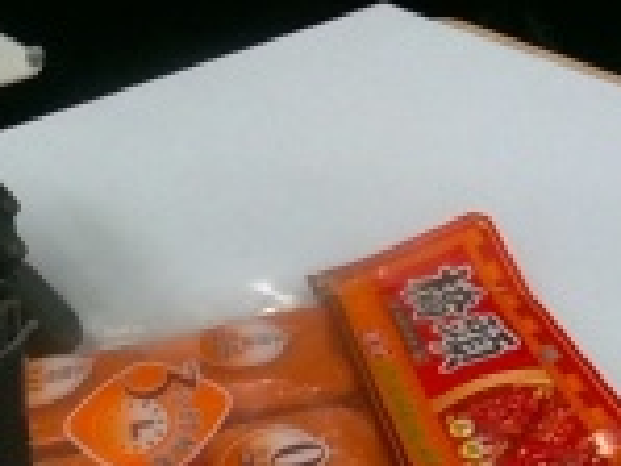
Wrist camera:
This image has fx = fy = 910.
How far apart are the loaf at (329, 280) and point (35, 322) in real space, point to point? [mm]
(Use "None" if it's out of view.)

None

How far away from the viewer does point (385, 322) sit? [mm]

364 mm

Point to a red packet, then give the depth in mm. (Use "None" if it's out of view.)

(506, 401), 319 mm

